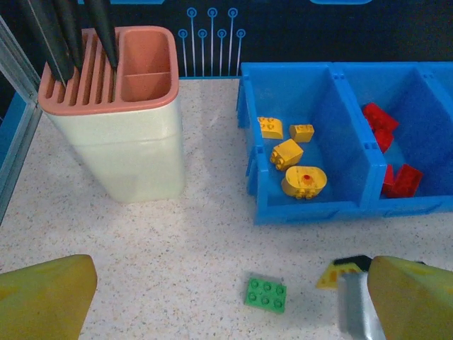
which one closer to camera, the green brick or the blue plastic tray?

the green brick

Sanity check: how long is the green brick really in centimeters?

4.8 centimetres

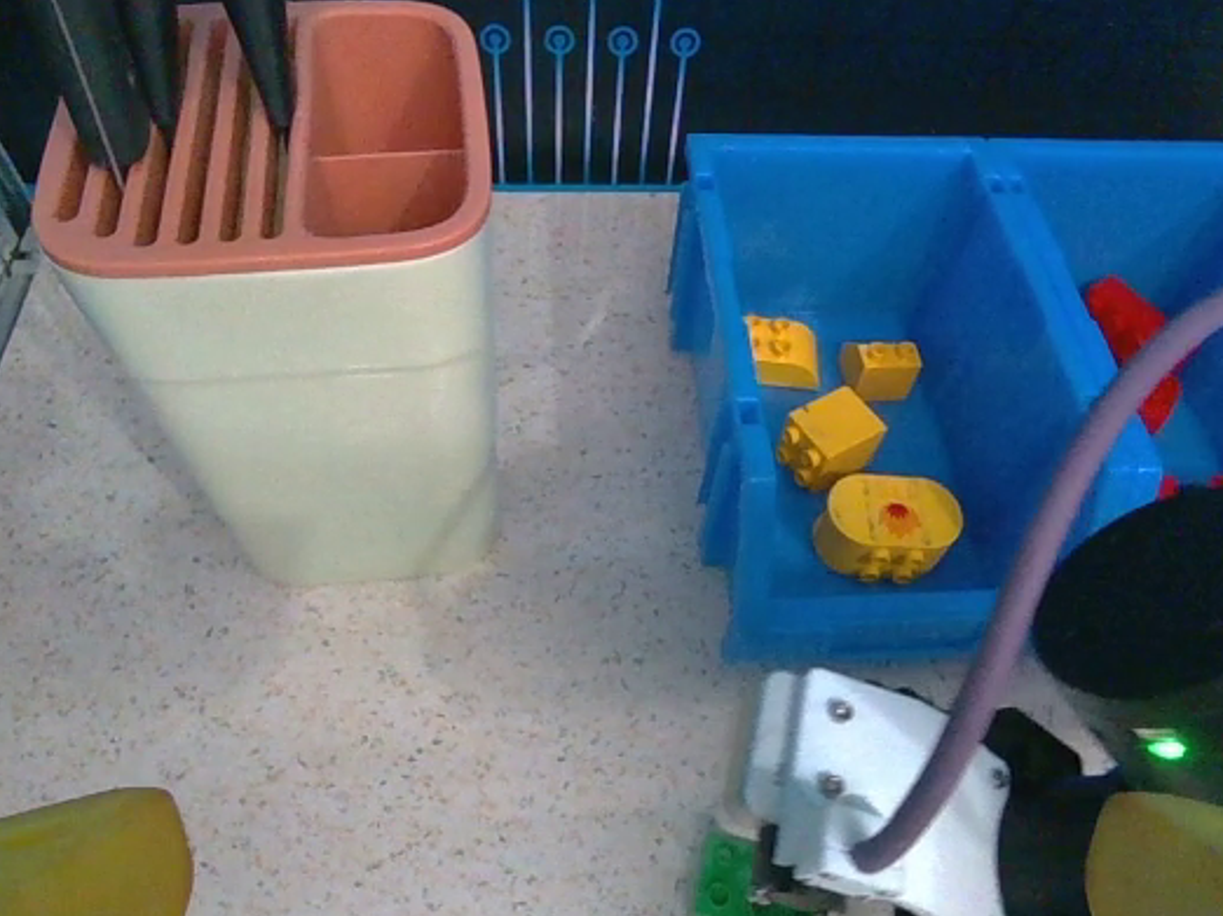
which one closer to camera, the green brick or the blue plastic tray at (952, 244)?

the green brick

